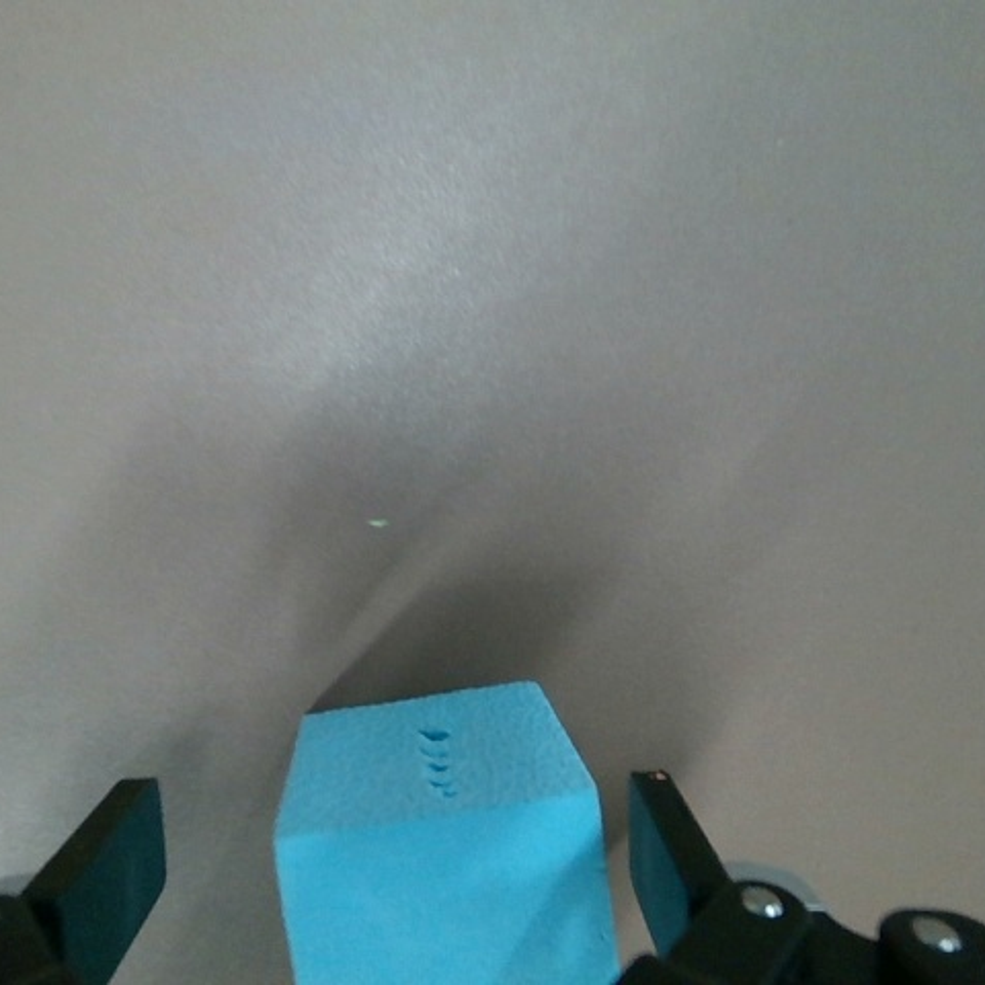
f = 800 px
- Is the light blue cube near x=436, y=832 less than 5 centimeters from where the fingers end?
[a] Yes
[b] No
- a
